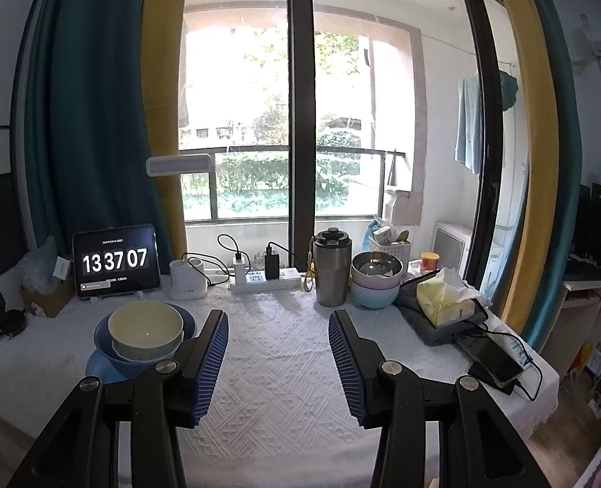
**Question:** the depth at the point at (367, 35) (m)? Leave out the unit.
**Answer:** 1.85

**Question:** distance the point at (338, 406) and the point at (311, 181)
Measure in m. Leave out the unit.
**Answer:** 0.62

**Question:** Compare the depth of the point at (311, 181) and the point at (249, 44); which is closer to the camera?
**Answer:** point at (311, 181)

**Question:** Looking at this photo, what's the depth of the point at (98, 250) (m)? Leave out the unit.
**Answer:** 0.57

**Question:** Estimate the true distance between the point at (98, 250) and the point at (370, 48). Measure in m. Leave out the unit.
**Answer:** 2.56

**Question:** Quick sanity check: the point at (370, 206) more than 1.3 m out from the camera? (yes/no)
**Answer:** yes

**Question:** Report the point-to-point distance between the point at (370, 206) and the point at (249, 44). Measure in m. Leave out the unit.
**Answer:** 1.79

